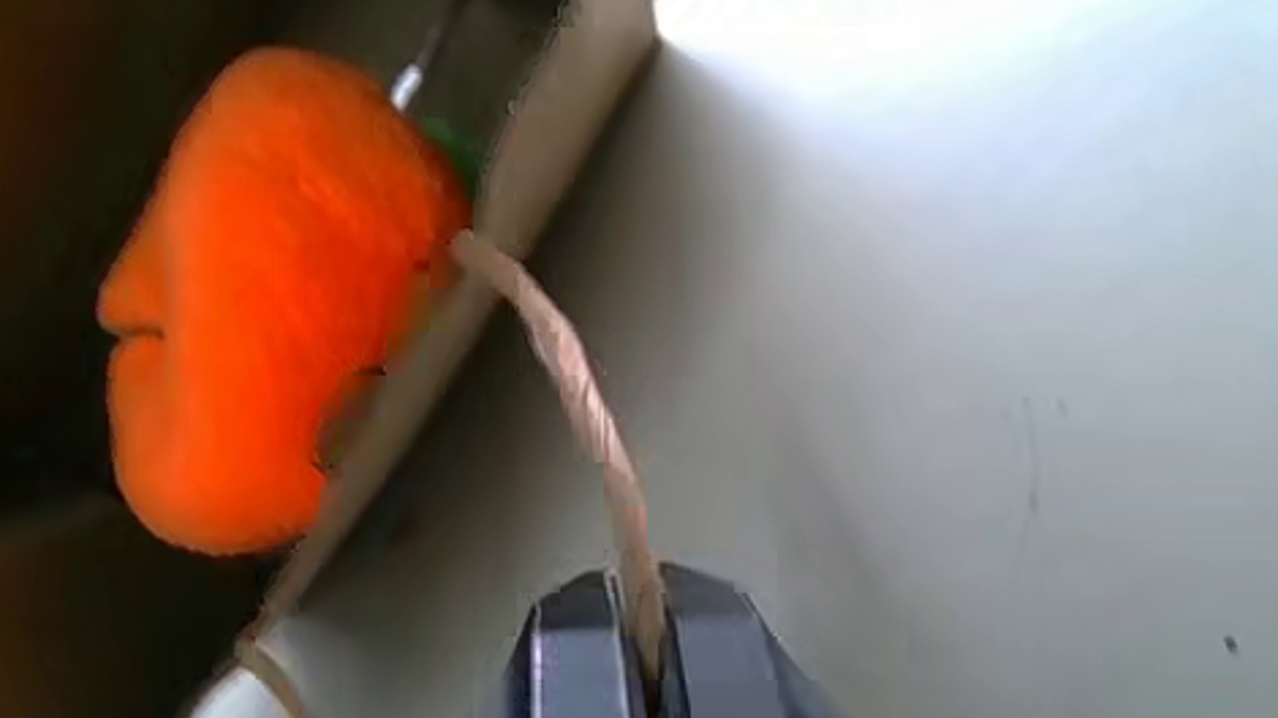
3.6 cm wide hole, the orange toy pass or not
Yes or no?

no

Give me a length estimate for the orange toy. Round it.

9 cm

